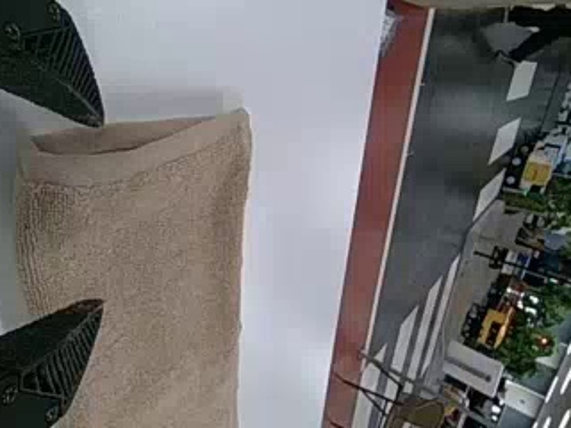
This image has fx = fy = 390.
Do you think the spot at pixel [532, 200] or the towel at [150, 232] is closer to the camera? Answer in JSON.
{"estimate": "towel at [150, 232]"}
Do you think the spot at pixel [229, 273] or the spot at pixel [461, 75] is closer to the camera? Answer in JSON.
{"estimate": "spot at pixel [229, 273]"}
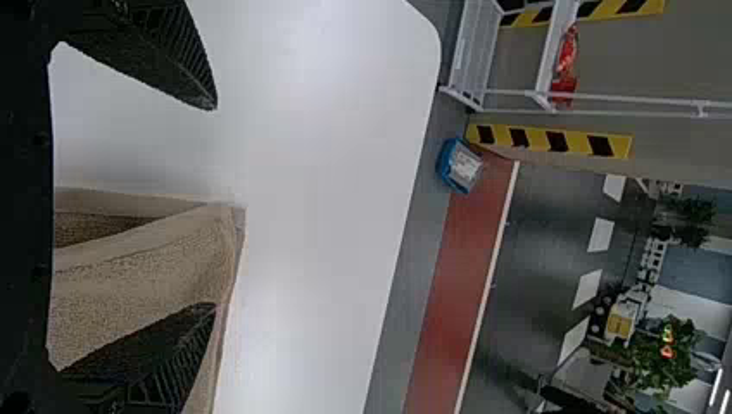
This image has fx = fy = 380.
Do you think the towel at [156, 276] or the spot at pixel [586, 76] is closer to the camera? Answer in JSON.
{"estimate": "towel at [156, 276]"}
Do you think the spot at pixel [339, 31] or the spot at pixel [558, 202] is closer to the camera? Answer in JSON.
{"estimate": "spot at pixel [339, 31]"}
